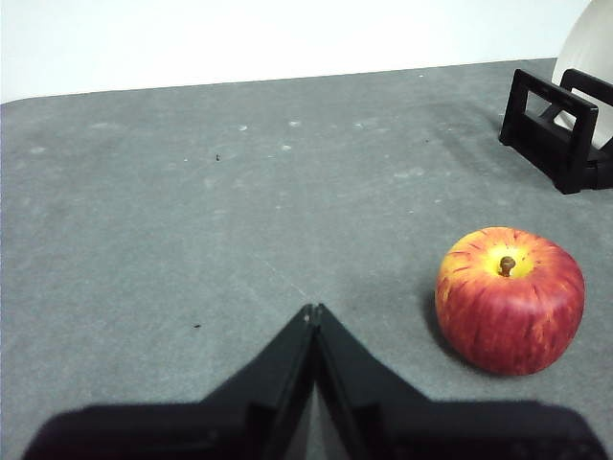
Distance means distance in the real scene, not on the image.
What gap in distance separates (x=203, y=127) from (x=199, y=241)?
0.821 ft

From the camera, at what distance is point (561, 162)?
0.39m

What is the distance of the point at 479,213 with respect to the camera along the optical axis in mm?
369

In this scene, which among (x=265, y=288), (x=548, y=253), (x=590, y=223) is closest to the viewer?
(x=548, y=253)

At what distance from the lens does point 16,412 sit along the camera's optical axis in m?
0.23

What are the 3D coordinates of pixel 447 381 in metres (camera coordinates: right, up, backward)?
(0.073, -0.082, -0.238)

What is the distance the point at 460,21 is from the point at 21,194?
0.67 meters

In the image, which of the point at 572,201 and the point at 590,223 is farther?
the point at 572,201

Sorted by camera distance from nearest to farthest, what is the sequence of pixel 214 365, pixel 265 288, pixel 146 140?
1. pixel 214 365
2. pixel 265 288
3. pixel 146 140

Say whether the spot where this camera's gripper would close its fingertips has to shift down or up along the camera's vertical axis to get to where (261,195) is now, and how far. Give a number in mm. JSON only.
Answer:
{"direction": "up", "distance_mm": 62}

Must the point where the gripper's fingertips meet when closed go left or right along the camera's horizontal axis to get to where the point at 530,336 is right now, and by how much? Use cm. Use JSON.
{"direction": "right", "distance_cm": 10.1}

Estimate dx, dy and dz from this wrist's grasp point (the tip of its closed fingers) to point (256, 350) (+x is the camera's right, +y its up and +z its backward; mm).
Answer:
(-35, -42, -136)

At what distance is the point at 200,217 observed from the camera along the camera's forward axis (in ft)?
1.25

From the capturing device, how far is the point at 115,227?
0.37 m

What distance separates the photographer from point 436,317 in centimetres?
27.5

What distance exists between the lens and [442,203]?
384 mm

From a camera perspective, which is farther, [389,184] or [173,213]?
[389,184]

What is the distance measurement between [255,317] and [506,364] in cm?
14.8

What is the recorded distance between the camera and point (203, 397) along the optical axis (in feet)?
0.77

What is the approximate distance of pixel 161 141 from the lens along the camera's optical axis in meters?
0.52

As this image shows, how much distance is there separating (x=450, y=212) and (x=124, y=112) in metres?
0.47

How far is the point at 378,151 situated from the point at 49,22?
516 millimetres

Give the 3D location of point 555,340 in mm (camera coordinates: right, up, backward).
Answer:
(114, -52, -207)

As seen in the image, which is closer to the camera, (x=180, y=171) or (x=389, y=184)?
(x=389, y=184)

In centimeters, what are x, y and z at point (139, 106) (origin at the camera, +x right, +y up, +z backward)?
(-24.9, 17.7, -62.5)

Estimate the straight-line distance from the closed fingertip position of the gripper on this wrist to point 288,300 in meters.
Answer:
0.17

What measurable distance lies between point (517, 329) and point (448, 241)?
0.453 feet
